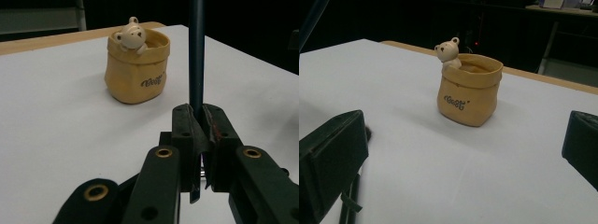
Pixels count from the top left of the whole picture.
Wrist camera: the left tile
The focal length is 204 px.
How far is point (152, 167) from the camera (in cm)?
6.2
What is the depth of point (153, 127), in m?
0.25
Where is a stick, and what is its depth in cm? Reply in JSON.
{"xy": [197, 56], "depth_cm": 8.5}
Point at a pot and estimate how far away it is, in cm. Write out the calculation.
Position in the image: (137, 65)
Edge pixels: (134, 103), (140, 25)
Apparent size = √((140 − 134)² + (103 − 25)²) = 78 px
Real size ≈ 9.8 cm
Depth = focal length × real size / apparent size = 204 × 9.8 / 78 = 25.6 cm
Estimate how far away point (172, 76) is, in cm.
35.0
